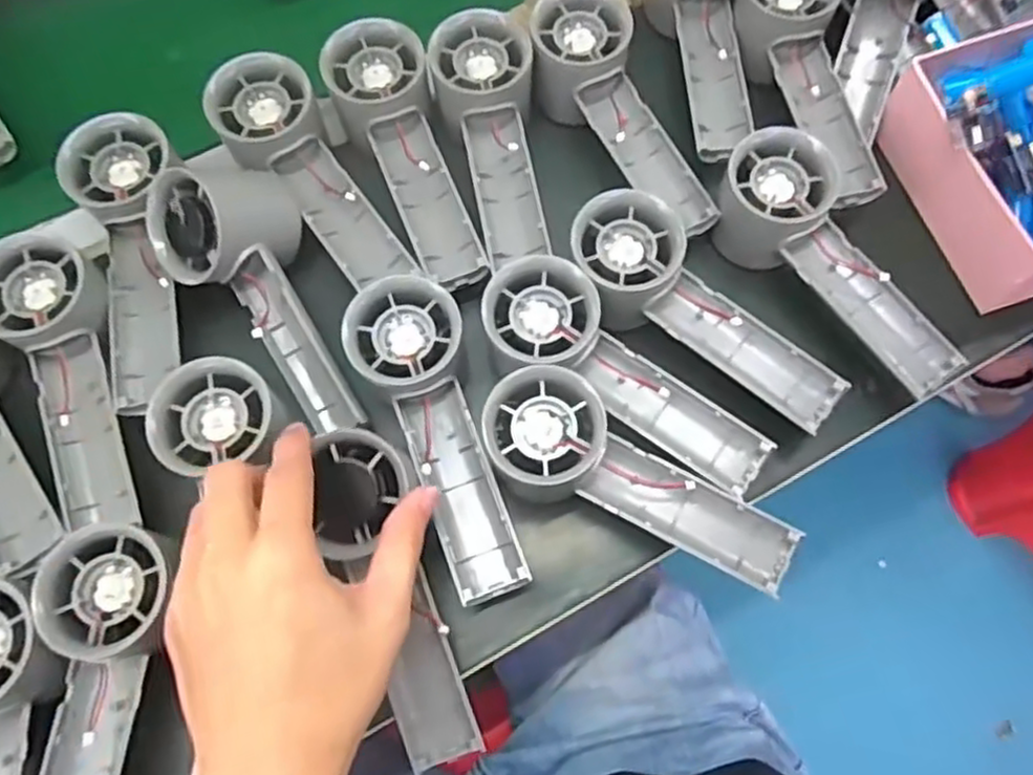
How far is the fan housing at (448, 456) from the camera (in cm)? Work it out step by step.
Endpoints: (383, 277), (491, 602)
Real size ≈ 16.8 cm
Apparent size = √((491 - 383)² + (602 - 277)²) = 342 px
Focal length ≈ 760 px
Depth = focal length · real size / apparent size = 760 · 16.8 / 342 = 37.3 cm
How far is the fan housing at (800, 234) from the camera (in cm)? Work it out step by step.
Endpoints: (750, 134), (922, 399)
Real size ≈ 17.1 cm
Apparent size = √((922 - 750)² + (399 - 134)²) = 316 px
Depth = focal length · real size / apparent size = 760 · 17.1 / 316 = 41.1 cm
